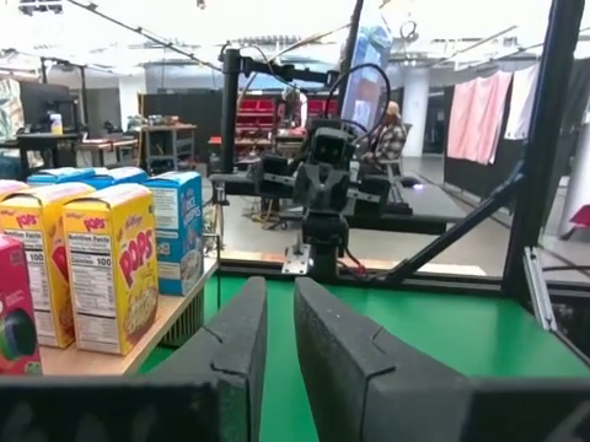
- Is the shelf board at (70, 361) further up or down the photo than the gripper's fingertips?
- down
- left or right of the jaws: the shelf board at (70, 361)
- left
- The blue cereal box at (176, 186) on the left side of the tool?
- yes
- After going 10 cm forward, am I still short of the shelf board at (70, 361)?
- yes
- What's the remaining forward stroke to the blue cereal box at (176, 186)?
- 11.0 in
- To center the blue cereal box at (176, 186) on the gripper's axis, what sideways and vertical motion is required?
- 3.0 in left / 1.6 in down
